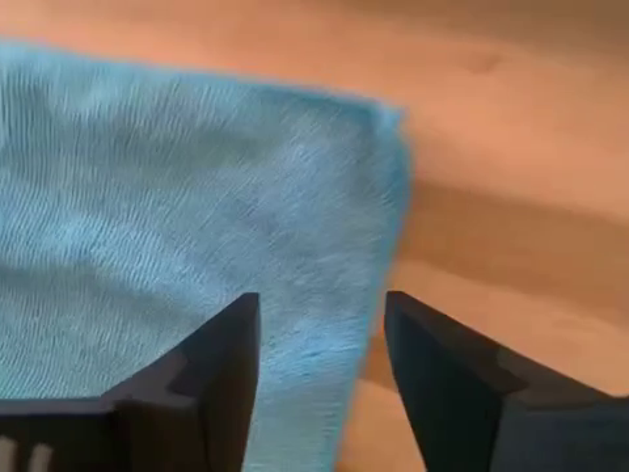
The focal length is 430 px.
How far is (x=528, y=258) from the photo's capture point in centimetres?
13.9

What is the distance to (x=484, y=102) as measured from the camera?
13.8 centimetres

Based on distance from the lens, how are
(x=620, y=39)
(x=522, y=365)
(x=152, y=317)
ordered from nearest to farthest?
1. (x=522, y=365)
2. (x=620, y=39)
3. (x=152, y=317)

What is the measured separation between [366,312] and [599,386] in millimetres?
75

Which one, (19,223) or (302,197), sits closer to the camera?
(302,197)

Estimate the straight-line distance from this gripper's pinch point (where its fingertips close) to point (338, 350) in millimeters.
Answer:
46

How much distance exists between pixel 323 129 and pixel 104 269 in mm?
101

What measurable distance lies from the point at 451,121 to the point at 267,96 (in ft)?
0.20

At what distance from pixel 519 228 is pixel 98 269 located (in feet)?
0.51

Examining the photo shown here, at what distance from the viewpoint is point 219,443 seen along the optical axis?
0.07m

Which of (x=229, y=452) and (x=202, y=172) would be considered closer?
(x=229, y=452)

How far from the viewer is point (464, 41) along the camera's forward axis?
0.452ft

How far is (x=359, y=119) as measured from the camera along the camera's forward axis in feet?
0.47

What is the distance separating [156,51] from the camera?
0.15 m

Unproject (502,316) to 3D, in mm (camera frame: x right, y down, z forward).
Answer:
(60, 26, 141)

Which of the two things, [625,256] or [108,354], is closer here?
[625,256]

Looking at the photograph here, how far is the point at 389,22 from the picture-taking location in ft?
0.46

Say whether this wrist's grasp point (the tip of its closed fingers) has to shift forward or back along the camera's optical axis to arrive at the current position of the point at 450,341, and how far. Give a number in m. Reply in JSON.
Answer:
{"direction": "back", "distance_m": 0.032}

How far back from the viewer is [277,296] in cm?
15.3

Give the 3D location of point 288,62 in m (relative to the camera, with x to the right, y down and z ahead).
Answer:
(-0.009, -0.060, 0.147)

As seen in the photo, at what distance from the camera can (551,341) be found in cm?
14.0

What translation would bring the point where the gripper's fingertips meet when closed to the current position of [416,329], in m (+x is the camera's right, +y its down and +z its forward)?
(0.017, 0.000, -0.023)

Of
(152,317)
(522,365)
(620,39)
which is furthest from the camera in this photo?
(152,317)

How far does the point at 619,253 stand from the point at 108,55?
18.9cm

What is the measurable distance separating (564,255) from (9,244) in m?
0.21

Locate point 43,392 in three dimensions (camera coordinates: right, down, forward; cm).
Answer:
(-11.5, 6.7, 17.2)

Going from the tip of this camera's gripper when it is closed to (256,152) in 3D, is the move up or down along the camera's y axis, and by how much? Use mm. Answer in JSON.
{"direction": "up", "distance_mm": 49}
